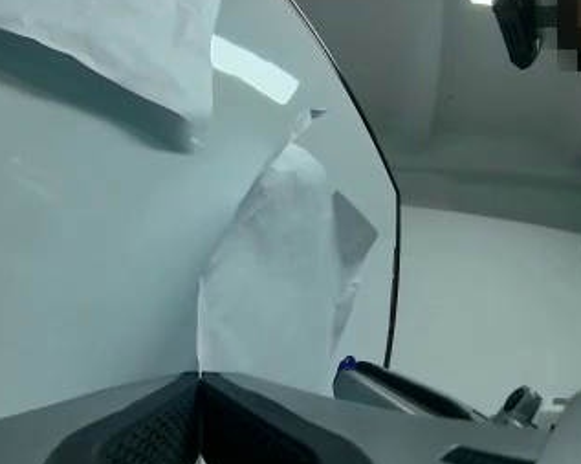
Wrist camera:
Q: Tell me the distance from the viewpoint to the spot at pixel (94, 310). I need it in meters. Roughly is fine. Reply in plain English.
A: The spot at pixel (94, 310) sits about 0.10 meters away.
Q: Not the pixel distance, the real one: how far is the spot at pixel (123, 411) from the spot at pixel (129, 380)? I need it in meters. Roughly is fine. Reply in plain English.
A: Best guess: 0.05 meters.
Q: Measured from the camera, is the spot at pixel (169, 156) farther than the spot at pixel (429, 246)? Write 1 for yes and 0 for no.
A: 0
Q: Would you say the spot at pixel (129, 380) or the spot at pixel (123, 411) is farther from the camera? Reply in plain English.
A: Probably the spot at pixel (129, 380).
